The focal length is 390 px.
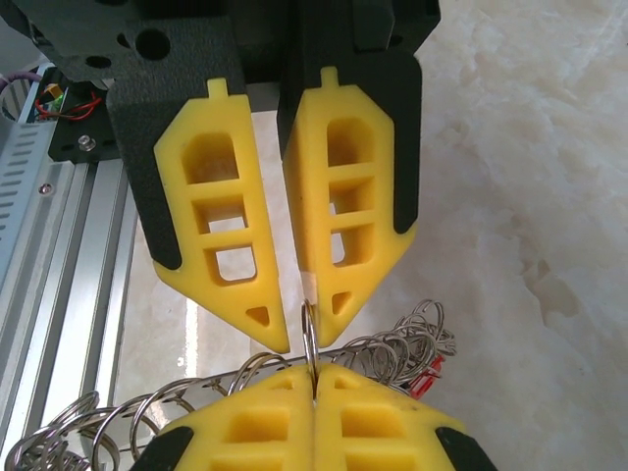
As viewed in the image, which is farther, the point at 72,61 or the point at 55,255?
the point at 55,255

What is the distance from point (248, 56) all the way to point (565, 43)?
391mm

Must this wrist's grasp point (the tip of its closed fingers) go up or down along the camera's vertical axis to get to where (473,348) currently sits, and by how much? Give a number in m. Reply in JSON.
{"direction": "down", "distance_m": 0.030}

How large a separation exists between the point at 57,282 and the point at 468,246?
28.9cm

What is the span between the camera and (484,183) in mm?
289

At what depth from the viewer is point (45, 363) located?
24.2 centimetres

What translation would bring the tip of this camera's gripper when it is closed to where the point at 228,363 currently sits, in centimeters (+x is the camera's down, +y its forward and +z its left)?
(4.0, 14.2, 5.3)

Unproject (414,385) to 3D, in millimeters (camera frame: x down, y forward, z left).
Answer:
(83, 220, -57)

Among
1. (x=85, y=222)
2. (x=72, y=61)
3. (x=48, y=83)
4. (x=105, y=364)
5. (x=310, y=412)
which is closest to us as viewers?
(x=310, y=412)

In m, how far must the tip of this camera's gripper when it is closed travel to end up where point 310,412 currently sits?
0.026

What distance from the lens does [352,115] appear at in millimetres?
84

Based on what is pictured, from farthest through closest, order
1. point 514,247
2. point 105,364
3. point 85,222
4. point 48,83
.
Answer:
point 48,83 > point 85,222 > point 514,247 > point 105,364

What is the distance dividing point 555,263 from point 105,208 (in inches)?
12.95

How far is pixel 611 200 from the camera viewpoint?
27.5cm

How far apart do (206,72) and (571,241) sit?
0.273 m

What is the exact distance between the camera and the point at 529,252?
25.9 cm

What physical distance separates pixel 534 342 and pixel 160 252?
9.04 inches

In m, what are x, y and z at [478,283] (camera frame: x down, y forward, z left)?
(0.028, 0.251, -0.107)

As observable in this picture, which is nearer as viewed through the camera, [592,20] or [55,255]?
[55,255]

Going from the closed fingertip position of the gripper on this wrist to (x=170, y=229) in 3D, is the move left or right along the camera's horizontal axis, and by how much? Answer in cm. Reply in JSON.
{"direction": "left", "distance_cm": 3.1}

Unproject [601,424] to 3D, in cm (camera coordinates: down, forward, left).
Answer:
(10.0, 20.7, -15.6)

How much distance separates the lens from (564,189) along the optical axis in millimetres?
282

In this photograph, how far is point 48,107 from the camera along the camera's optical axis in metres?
0.351

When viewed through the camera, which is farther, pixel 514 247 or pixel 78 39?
pixel 514 247

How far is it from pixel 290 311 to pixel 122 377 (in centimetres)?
11.1

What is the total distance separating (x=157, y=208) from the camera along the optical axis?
3.16 inches

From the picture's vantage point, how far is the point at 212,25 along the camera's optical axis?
0.247 feet
